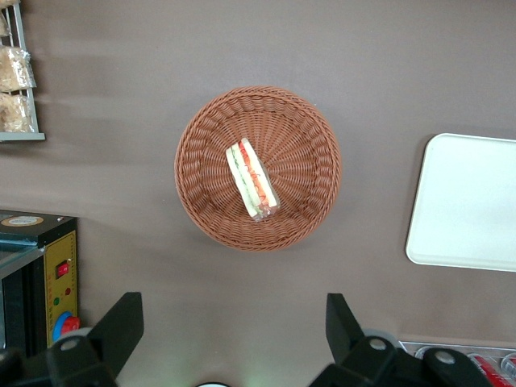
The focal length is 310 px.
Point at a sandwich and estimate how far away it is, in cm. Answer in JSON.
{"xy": [259, 195], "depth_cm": 49.7}
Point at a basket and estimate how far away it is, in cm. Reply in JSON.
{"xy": [293, 139], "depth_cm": 57.9}
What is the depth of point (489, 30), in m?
0.56
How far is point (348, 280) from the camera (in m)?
0.66
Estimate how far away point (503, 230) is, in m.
0.64
